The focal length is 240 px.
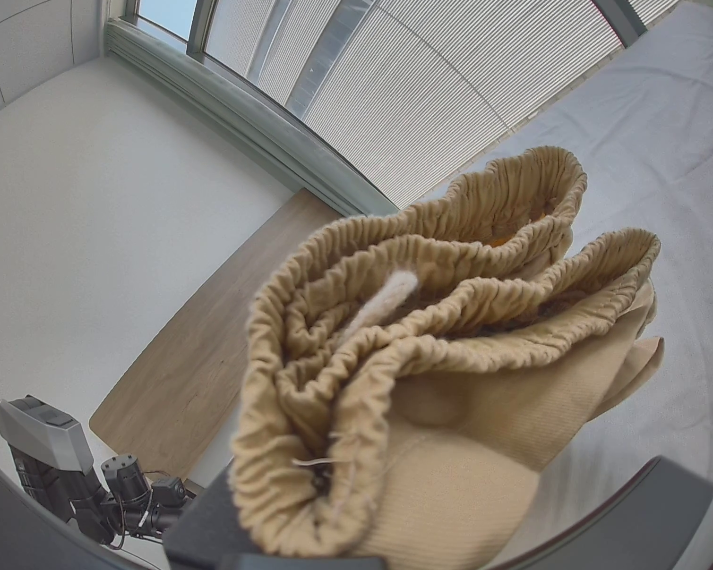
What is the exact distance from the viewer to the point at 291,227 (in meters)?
1.190

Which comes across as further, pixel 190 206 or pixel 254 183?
pixel 254 183

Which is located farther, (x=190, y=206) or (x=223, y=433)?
(x=190, y=206)

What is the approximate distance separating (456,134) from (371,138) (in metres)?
0.406

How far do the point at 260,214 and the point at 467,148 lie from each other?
3.457 ft

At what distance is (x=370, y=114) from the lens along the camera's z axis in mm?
1015

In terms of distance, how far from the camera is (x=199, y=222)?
979 millimetres

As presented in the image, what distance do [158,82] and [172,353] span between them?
5.607ft

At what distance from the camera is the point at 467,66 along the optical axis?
713 mm

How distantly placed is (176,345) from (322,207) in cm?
101.2

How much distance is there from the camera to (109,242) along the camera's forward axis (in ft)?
2.303

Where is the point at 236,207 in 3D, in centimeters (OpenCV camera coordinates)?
(-60.8, -39.6, 111.3)

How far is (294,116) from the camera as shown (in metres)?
1.155

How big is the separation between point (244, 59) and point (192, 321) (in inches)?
57.06

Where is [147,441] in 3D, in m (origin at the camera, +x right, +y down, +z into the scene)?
(-0.689, 0.560, 0.574)

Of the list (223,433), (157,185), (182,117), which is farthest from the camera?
(182,117)

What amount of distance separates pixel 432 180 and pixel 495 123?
394 mm

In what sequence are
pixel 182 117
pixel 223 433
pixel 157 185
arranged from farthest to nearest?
1. pixel 182 117
2. pixel 157 185
3. pixel 223 433

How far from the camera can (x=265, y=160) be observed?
1.226 m

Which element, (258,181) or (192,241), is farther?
(258,181)

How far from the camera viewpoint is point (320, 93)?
101.5 cm

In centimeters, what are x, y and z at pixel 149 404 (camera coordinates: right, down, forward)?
(-70.1, 43.8, 62.2)

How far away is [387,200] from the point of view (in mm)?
1228
